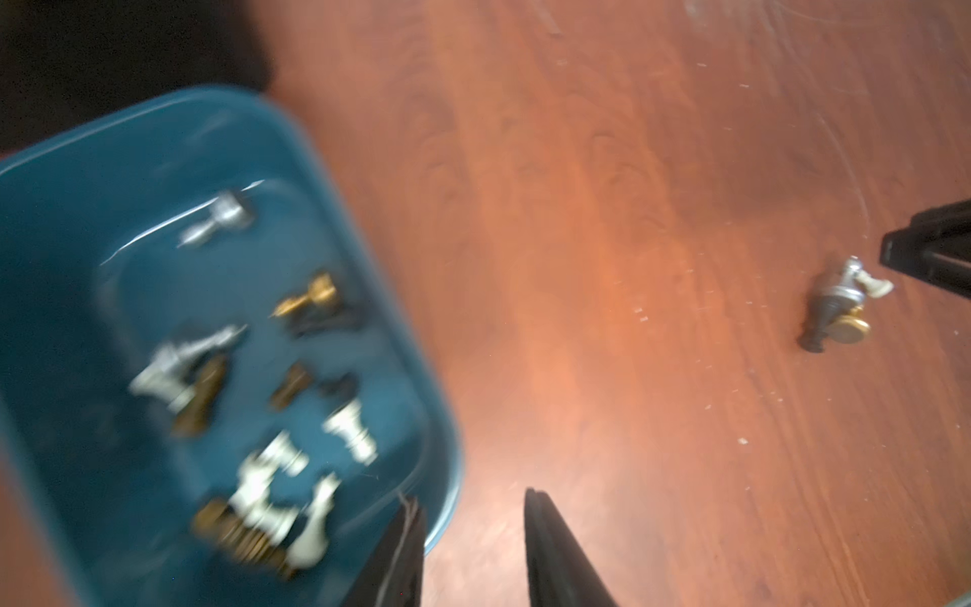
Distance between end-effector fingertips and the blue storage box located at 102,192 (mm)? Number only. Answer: 251
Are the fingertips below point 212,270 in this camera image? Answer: yes
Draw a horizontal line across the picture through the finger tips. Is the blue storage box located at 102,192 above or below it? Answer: above
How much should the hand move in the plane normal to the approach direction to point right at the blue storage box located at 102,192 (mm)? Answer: left: 207; up: 58
